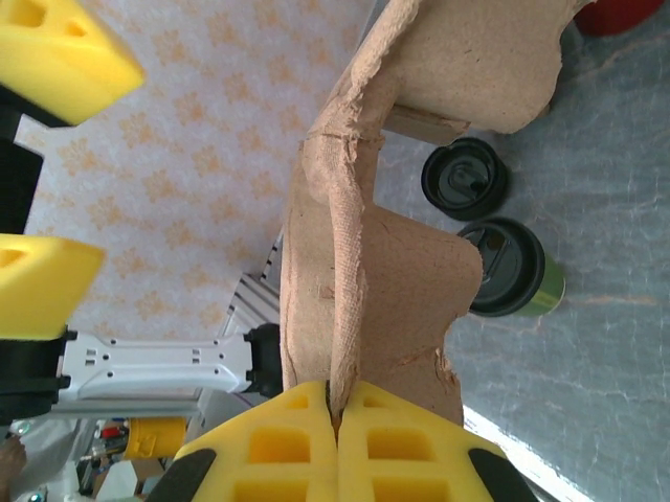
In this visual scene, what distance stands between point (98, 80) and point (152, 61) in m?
0.604

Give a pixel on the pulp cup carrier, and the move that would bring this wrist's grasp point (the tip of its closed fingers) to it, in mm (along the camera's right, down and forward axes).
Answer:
(356, 272), offset (3, -30, -9)

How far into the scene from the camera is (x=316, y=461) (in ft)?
0.199

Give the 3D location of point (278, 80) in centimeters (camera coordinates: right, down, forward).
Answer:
(-11.5, -32.0, 77.9)

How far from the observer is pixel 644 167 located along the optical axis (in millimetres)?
386

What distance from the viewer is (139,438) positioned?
30.15 inches

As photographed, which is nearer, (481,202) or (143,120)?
(481,202)

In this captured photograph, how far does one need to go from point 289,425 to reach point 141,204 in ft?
2.326

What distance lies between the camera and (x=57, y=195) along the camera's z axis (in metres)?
0.614

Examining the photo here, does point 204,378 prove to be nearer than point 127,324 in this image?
Yes

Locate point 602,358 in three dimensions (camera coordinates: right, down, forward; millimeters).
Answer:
(241, 102, 372)

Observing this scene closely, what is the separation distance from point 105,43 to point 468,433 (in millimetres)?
135

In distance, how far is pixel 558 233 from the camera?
427mm

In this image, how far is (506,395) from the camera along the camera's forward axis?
423 millimetres

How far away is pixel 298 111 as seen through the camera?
2.698ft

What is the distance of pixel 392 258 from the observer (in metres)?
0.109

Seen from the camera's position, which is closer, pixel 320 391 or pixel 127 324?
pixel 320 391

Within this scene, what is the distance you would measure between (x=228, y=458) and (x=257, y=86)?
78.2 cm
